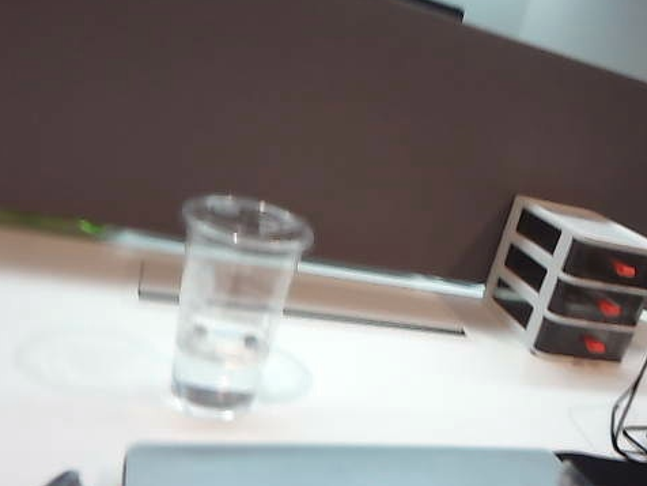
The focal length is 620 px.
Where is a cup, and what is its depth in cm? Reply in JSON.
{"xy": [245, 243], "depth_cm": 40.8}
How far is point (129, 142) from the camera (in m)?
0.667
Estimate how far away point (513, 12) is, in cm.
395.1
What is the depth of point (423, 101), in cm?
73.7
